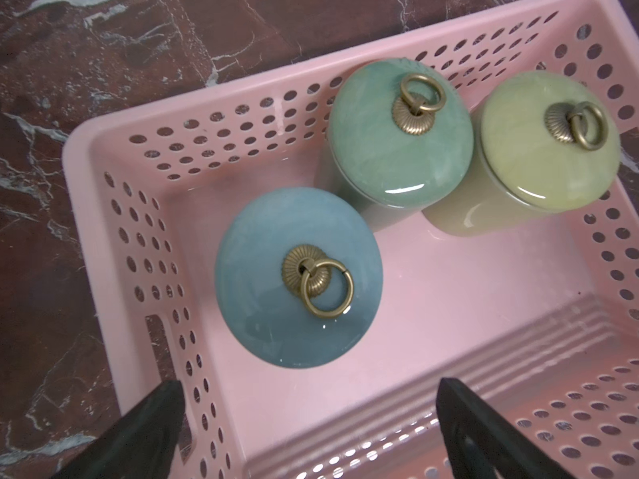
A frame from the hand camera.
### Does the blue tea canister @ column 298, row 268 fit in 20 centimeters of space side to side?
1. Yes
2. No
1

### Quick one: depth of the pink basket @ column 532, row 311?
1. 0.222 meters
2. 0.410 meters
1

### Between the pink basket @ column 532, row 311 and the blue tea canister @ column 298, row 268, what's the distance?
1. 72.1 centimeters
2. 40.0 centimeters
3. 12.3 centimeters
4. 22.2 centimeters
4

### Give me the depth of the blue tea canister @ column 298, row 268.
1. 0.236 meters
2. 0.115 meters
2

